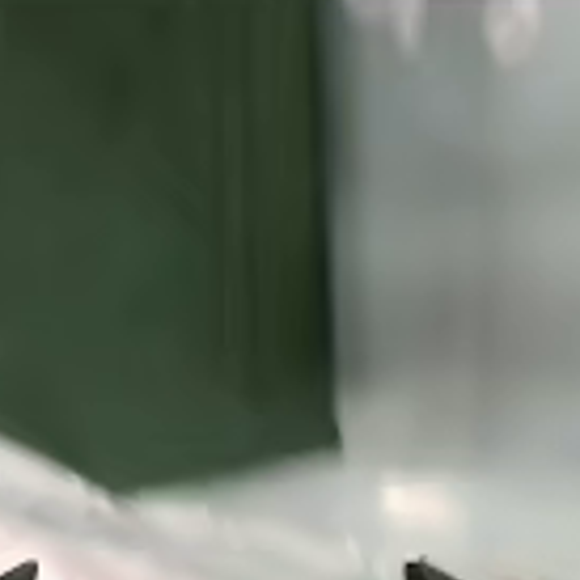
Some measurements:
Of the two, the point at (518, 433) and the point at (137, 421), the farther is the point at (137, 421).
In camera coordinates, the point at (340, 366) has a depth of 176 millimetres.
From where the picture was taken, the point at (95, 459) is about 238 millimetres away.
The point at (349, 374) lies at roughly 176 millimetres from the camera.
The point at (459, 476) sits 180 millimetres from the camera.
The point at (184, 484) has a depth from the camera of 227 millimetres.
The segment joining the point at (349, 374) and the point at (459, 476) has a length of 29 millimetres.
